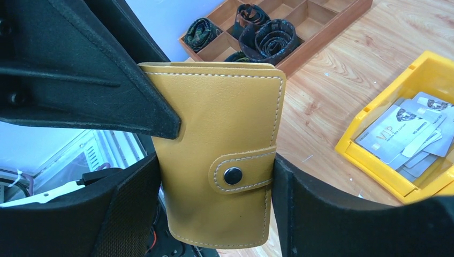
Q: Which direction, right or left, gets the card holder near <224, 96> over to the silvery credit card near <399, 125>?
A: right
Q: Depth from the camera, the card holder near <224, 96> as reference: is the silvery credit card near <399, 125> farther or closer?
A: farther
